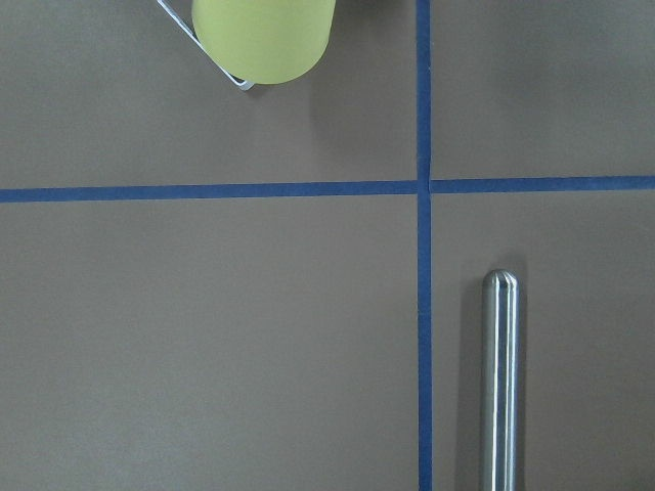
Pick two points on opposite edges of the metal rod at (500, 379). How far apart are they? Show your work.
Real size ≈ 2.5 cm
Endpoints: (483, 379), (518, 380)
Size in the image = sqrt((518 - 483)^2 + (380 - 379)^2) = 35 px
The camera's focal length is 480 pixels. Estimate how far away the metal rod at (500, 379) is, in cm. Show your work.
Distance from the camera = focal length * real size / size in the image = 480 * 2.5 / 35 = 34.3 cm
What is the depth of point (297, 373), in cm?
35.6
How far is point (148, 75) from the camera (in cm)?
34.5
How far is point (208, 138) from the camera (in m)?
0.35
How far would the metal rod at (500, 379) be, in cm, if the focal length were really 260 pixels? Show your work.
Distance from the camera = focal length * real size / size in the image = 260 * 2.5 / 35 = 18.6 cm
